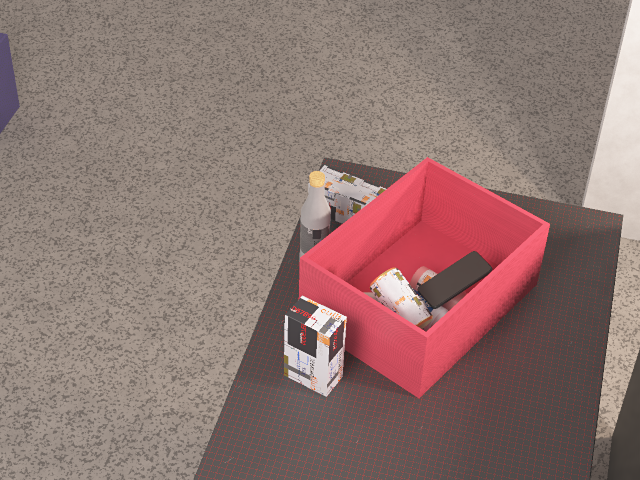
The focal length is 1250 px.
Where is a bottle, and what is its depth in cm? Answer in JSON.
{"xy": [314, 214], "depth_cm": 247.1}
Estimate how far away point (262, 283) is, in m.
3.60
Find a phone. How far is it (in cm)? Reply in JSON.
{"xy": [454, 279], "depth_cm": 243.6}
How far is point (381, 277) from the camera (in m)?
2.36
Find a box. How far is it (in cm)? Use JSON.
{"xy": [314, 345], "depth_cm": 225.7}
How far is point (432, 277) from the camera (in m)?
2.46
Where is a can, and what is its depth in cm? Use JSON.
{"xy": [400, 297], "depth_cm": 234.5}
